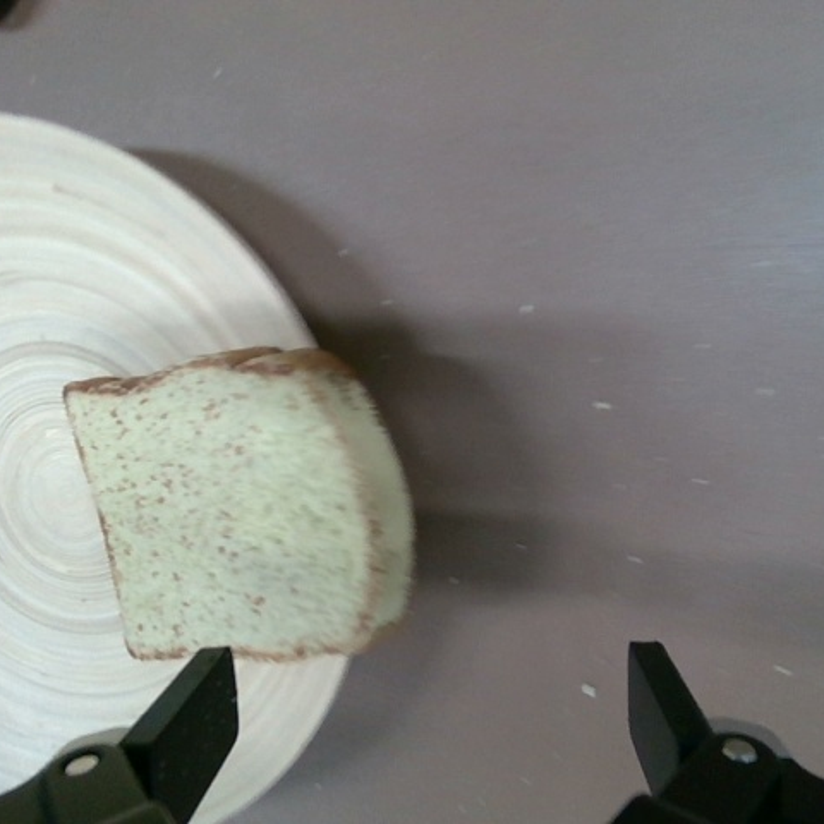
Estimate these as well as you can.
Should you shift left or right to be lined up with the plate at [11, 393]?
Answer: left
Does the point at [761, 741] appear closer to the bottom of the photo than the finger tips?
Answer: yes
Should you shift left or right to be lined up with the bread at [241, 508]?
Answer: left
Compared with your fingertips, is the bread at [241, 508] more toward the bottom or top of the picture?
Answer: top
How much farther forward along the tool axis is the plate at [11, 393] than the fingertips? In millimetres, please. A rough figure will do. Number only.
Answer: 135
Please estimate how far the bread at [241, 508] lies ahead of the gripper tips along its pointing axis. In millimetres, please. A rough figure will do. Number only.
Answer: 64
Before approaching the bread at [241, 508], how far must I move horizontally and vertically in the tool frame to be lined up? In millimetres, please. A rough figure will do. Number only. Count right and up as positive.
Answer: (-68, 21)
